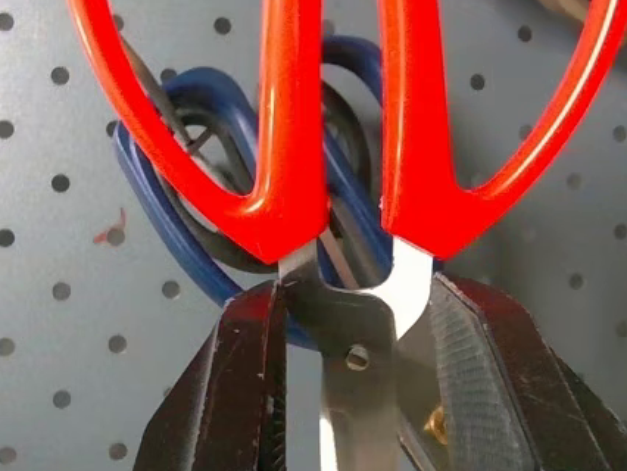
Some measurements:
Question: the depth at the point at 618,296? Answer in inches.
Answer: Its depth is about 9.0in.

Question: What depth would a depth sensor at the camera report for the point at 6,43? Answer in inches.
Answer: Close to 7.7in.

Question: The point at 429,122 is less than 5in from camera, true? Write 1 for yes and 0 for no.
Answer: 1

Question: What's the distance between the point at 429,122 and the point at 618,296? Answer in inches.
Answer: Close to 7.1in.

